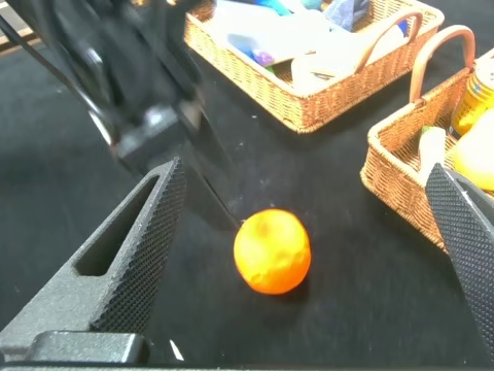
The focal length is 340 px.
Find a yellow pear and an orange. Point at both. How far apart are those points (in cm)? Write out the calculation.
Yellow pear: at (490, 150), depth ≈ 35.2 cm
Orange: at (273, 243), depth ≈ 29.1 cm
Offset in the image plane ≈ 24.5 cm
Depth offset = 35.2 - 29.1 = 6.1 cm
Distance = √(offset in the image plane² + depth offset²) = √(24.5² + 6.1²) = 25.2 cm
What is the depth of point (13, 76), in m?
0.606
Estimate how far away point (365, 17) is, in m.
0.592
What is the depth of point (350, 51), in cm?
54.2
